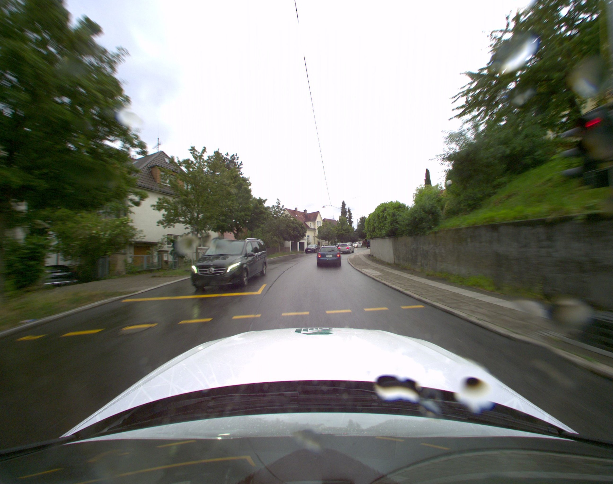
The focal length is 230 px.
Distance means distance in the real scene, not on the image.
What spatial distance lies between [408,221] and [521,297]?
5608mm

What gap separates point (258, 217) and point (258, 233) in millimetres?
13856

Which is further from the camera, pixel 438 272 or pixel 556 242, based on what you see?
pixel 438 272

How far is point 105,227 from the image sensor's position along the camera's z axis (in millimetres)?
13662

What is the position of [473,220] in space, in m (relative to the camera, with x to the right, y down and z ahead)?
(5.39, -0.66, 7.60)

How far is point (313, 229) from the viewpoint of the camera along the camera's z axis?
57.2 metres

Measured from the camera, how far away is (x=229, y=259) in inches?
329

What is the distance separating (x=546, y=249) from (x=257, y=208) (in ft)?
62.9

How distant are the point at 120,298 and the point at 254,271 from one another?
439cm

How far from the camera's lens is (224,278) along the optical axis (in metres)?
7.96

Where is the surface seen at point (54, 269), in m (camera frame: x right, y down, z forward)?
(-10.64, 1.17, 9.51)

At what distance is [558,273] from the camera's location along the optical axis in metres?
5.05

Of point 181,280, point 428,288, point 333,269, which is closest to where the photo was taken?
point 428,288

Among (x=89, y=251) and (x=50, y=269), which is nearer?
(x=50, y=269)

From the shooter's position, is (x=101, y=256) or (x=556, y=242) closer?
(x=556, y=242)

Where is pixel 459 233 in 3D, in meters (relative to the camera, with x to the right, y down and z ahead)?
(5.25, -0.25, 8.12)

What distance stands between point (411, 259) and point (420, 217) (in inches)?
101

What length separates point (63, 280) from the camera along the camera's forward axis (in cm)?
1214

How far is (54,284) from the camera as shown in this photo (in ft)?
30.8

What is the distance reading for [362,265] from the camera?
15.3 m

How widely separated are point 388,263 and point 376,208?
4769 mm

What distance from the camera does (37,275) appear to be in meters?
8.65

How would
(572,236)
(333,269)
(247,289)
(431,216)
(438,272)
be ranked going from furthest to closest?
1. (333,269)
2. (431,216)
3. (438,272)
4. (247,289)
5. (572,236)
